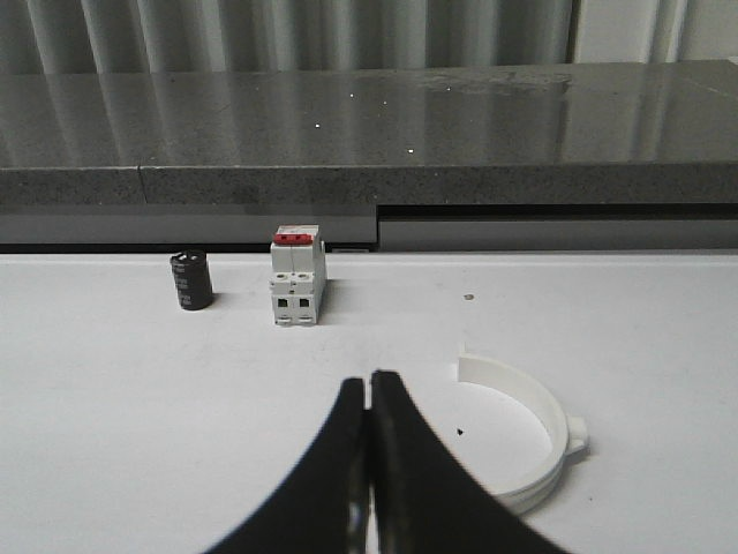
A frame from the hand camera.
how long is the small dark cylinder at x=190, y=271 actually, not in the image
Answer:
It measures roughly 52 millimetres.
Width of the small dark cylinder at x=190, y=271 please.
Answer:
Around 28 millimetres across.
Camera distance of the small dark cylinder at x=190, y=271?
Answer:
Around 485 millimetres.
